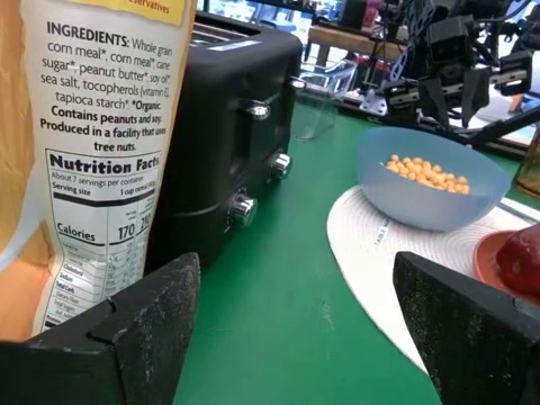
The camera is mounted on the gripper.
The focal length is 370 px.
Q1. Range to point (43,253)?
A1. 15.9 centimeters

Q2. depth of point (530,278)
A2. 32.4 centimeters

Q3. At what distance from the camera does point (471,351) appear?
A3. 7.2 centimeters

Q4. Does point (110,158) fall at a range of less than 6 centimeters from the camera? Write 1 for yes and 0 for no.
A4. 0

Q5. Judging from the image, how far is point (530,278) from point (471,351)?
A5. 31.8 centimeters

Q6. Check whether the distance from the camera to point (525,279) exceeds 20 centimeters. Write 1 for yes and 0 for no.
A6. 1

